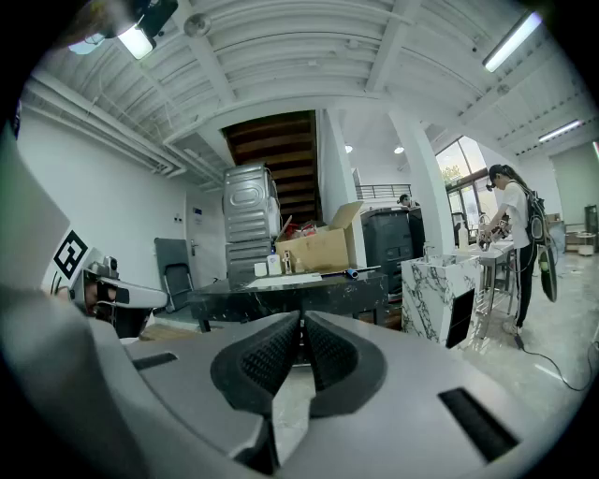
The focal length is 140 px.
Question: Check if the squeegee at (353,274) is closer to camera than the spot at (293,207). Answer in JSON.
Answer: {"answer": true}

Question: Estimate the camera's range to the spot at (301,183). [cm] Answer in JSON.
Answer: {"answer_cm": 256.8}

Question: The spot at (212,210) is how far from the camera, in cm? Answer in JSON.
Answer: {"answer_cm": 332.9}

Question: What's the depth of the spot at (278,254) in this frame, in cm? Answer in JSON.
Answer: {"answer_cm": 104.8}

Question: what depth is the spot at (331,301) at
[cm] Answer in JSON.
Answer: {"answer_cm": 58.7}

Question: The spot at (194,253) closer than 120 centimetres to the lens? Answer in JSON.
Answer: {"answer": false}

